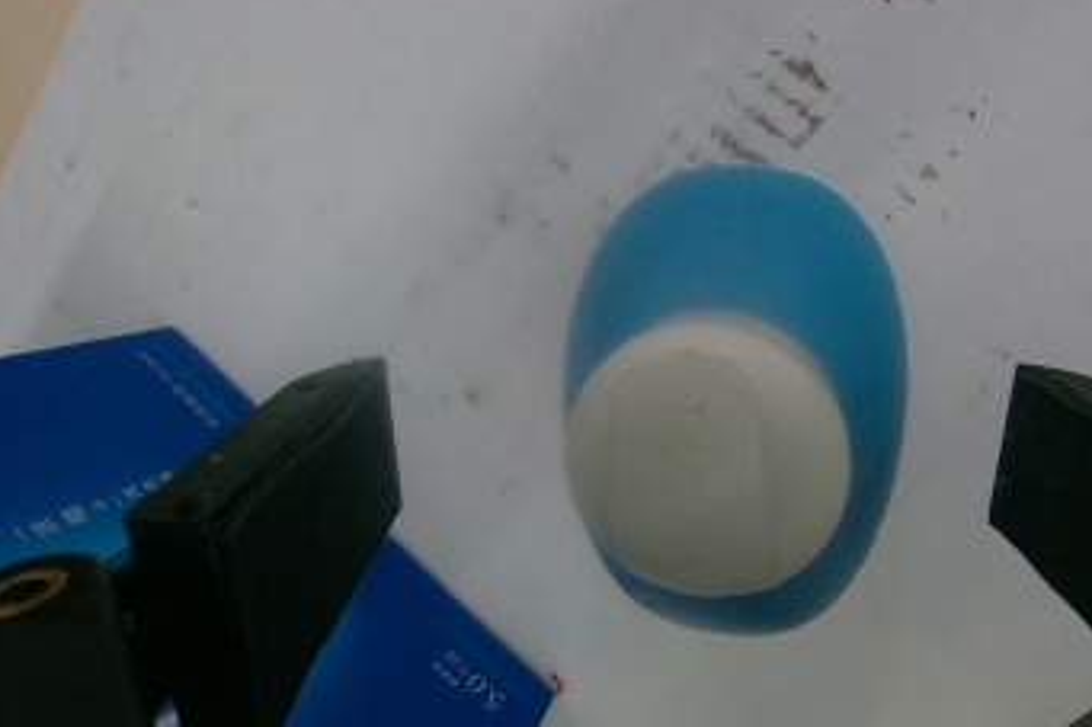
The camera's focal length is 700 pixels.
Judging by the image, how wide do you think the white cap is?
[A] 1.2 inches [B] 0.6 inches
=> A
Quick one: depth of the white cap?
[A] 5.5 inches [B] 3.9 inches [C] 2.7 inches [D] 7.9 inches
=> C
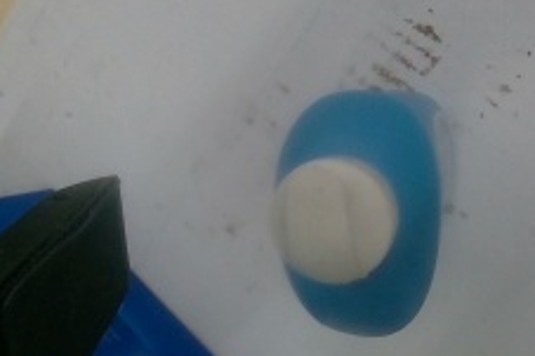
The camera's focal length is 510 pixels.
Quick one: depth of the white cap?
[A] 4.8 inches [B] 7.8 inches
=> A
